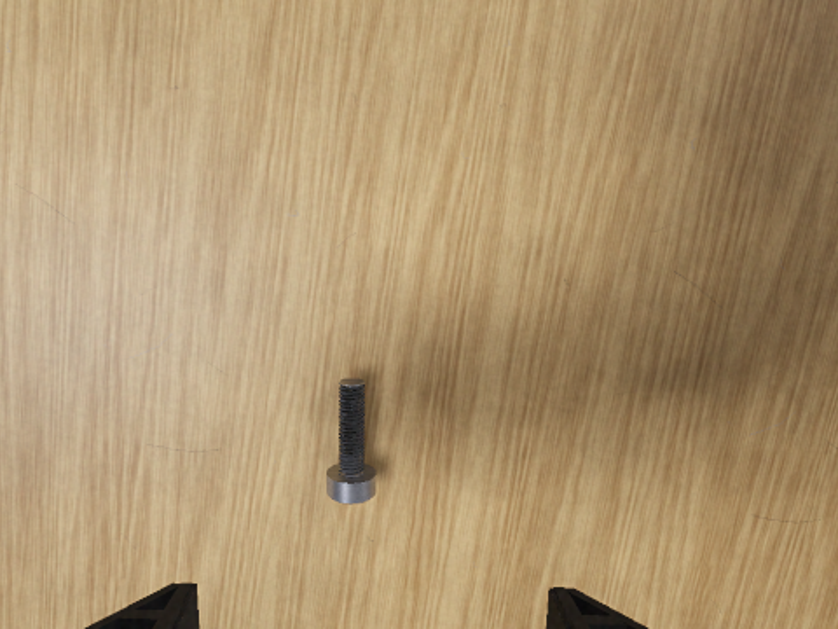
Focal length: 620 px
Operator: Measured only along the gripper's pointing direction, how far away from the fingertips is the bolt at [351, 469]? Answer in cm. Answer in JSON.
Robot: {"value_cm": 7.4}
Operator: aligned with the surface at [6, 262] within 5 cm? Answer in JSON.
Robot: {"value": false}
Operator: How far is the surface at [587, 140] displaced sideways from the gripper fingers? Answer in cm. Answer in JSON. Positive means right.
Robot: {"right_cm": 6.2}
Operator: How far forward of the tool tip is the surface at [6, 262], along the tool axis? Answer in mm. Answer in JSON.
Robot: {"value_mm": 83}
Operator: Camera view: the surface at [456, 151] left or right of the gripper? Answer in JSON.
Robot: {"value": "right"}
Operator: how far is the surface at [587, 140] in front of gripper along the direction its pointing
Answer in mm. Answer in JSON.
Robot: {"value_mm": 89}
